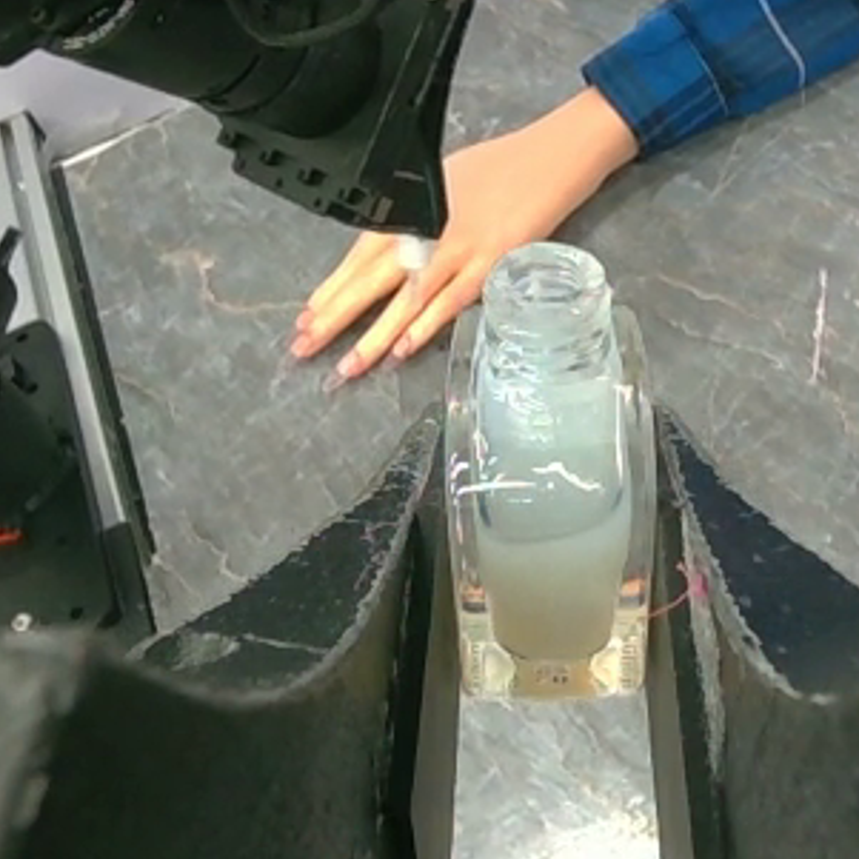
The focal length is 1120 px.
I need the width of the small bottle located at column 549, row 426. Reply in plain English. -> The small bottle located at column 549, row 426 has a width of 0.8 inches.
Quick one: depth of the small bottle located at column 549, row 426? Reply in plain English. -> The camera is separated from the small bottle located at column 549, row 426 by 4.3 inches.
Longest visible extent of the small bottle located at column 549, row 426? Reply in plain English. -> At its longest, the small bottle located at column 549, row 426 measures roughly 1.9 inches.
